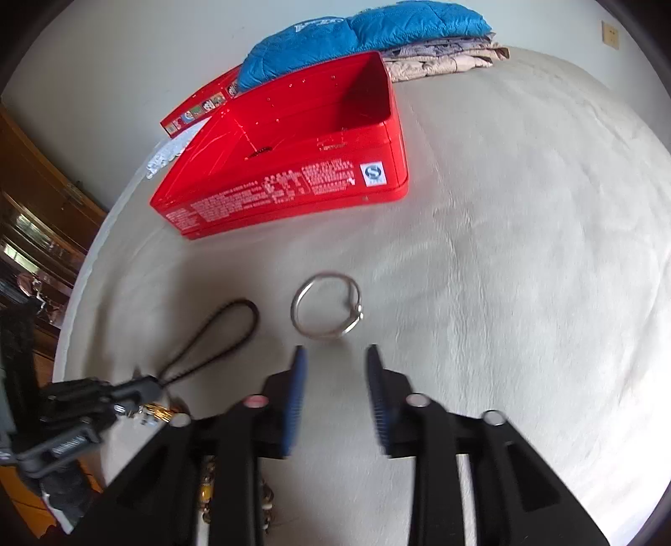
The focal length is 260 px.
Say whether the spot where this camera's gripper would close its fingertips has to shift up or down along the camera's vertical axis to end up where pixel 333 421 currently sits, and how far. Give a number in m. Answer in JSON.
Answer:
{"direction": "down", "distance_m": 0.039}

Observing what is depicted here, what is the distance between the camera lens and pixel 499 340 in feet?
0.40

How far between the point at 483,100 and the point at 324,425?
36.9 cm

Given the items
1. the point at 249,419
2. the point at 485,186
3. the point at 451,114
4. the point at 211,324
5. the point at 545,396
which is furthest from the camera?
the point at 451,114

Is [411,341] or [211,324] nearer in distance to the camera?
[411,341]

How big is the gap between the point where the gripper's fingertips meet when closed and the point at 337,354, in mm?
20

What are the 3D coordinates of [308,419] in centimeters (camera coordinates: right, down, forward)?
(-1.6, 7.8, 13.7)

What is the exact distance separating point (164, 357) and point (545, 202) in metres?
0.35

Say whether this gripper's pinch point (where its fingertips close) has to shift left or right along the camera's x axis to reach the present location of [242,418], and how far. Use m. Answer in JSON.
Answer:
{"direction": "left", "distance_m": 0.030}

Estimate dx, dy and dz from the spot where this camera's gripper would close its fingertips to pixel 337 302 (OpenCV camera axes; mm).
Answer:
(0, -26, 35)

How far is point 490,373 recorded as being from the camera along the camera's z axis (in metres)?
0.12

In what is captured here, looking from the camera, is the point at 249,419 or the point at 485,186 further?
the point at 485,186

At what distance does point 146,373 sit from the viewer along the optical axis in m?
0.20

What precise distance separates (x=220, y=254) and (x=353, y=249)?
0.423 feet

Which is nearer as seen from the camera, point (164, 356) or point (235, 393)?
point (235, 393)

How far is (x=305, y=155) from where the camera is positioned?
15.5 centimetres

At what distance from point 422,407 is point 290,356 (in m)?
0.10

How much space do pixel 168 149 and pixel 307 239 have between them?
53.4 centimetres

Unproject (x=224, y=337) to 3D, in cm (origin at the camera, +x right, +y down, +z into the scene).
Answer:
(-8.5, 3.9, 18.2)

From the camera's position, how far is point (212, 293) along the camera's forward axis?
20.7 centimetres

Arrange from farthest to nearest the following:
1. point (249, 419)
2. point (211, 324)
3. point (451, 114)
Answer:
point (451, 114)
point (211, 324)
point (249, 419)

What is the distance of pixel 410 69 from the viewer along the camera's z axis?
0.27 meters

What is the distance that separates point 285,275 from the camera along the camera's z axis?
0.19 meters

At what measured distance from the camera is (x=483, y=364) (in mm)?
119

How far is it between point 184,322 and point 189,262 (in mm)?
70

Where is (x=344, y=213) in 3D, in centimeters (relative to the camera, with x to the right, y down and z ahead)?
(0.7, -5.7, 19.5)

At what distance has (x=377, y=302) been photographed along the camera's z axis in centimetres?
15.5
